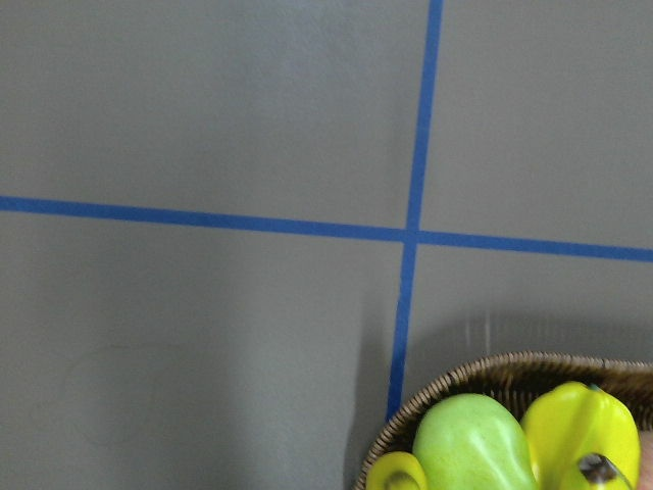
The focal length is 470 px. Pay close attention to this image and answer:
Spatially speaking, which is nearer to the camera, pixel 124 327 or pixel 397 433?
pixel 397 433

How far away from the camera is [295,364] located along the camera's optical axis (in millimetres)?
337

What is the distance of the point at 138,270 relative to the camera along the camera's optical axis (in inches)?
12.83

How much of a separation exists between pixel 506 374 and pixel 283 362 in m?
0.15

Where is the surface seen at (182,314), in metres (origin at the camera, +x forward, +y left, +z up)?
(0.329, 0.101, -0.050)

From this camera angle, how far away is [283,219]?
1.096 ft

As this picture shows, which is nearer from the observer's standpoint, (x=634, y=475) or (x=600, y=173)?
(x=634, y=475)

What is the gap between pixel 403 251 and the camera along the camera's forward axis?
34.2 centimetres

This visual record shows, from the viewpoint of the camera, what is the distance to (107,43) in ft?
1.06

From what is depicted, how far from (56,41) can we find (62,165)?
8.5cm

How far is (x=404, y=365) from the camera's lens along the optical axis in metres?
0.34

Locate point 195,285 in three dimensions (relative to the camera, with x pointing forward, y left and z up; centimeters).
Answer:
(32.9, 9.2, -2.9)

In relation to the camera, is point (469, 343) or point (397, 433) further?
point (469, 343)

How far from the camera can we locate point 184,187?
32.7 centimetres

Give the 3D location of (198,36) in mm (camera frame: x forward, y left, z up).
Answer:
(327, 89, 144)

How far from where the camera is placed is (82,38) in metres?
0.32

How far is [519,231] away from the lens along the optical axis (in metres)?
0.35

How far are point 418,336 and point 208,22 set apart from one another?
268 millimetres

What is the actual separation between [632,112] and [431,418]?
27.3 cm

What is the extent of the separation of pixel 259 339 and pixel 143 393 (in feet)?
0.29

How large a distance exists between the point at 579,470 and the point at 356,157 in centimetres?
23.1
